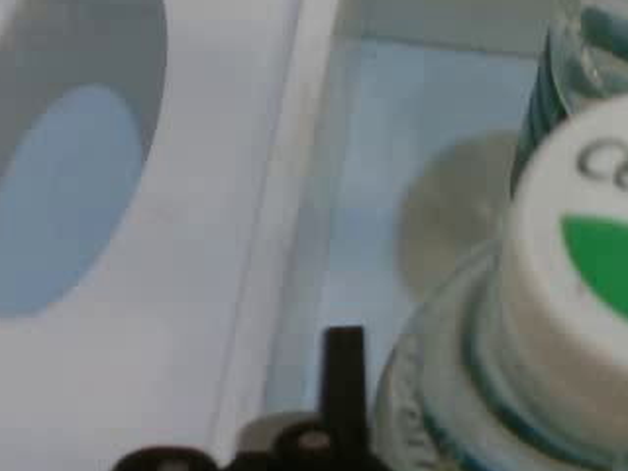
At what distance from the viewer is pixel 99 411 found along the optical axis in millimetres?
220

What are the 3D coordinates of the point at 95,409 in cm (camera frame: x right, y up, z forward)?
(-4.0, -3.2, 22.0)

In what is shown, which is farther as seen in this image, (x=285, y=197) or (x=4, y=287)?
(x=4, y=287)

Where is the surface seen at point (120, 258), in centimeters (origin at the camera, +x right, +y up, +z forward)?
(-3.8, -0.4, 23.1)

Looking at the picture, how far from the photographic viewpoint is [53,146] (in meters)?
0.325

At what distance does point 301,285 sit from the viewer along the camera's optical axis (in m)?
0.256

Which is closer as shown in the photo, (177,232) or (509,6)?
(177,232)

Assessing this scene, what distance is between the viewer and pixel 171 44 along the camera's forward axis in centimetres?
25.1

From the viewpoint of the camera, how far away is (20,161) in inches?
12.73

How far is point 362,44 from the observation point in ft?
1.074

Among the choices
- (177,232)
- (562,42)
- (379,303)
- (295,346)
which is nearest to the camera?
(562,42)

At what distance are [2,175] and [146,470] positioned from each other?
7.74 inches

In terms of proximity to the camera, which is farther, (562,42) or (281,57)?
(281,57)

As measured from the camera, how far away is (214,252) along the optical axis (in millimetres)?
231

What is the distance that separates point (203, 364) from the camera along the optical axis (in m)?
0.222

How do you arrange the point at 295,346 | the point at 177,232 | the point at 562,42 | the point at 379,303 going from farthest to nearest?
the point at 379,303 → the point at 295,346 → the point at 177,232 → the point at 562,42

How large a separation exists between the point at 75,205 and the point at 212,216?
0.096m

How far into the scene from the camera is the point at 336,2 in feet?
0.821

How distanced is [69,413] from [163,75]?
0.076 m

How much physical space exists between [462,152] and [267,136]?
0.094 metres

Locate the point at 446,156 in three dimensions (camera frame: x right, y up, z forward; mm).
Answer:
(36, 22, 319)

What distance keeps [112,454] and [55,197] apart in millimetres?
120

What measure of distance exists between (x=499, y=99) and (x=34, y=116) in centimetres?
12.5
